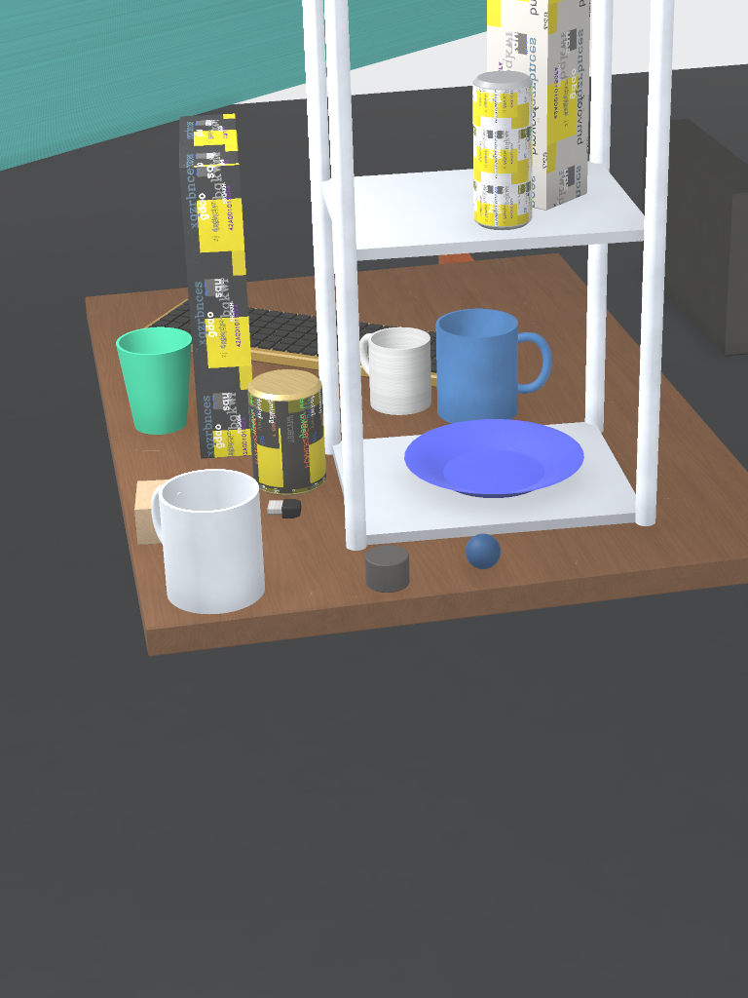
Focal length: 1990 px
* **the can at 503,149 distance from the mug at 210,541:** 0.43 m
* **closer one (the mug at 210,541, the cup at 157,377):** the mug
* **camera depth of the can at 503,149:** 1.76 m
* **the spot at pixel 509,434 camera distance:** 2.05 m
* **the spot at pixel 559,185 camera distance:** 1.85 m
